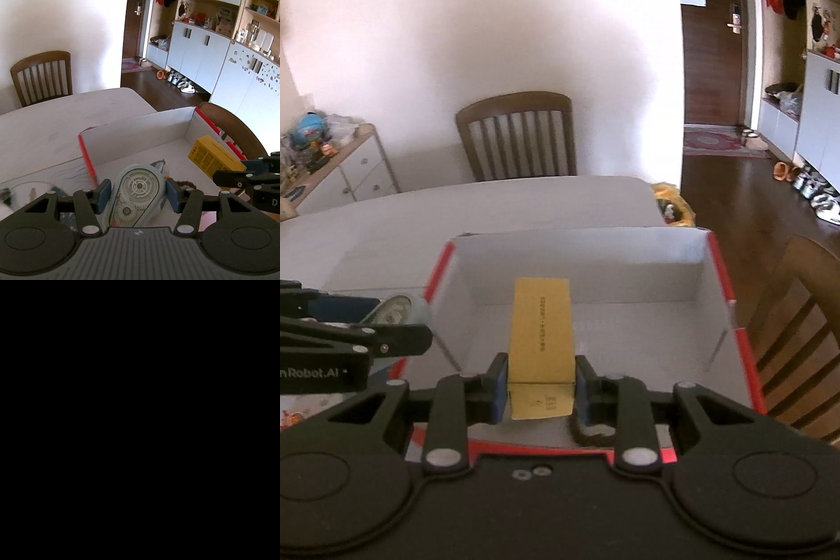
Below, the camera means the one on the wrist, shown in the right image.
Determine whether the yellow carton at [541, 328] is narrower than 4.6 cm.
yep
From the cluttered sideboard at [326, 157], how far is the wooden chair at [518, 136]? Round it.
Around 79 cm, point to point.
